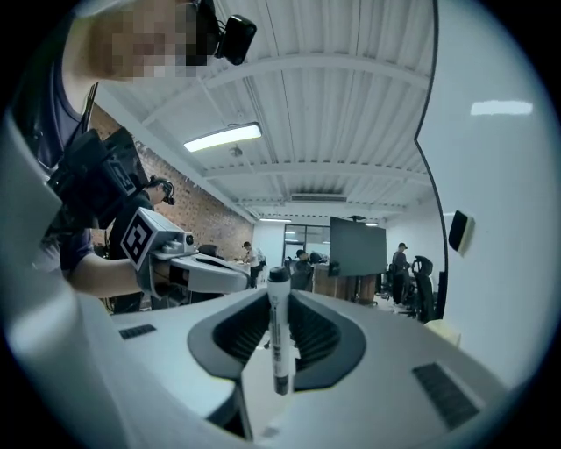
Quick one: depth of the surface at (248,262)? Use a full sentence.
The distance from the camera to the surface at (248,262) comes out to 4.40 metres.
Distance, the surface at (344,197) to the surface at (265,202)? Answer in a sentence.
The distance of the surface at (344,197) from the surface at (265,202) is about 2.30 metres.
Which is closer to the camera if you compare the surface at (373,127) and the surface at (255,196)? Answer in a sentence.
Between the surface at (373,127) and the surface at (255,196), the one closer to the camera is the surface at (373,127).
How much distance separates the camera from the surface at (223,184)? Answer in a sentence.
In this image, the depth of the surface at (223,184) is roughly 3.46 metres.
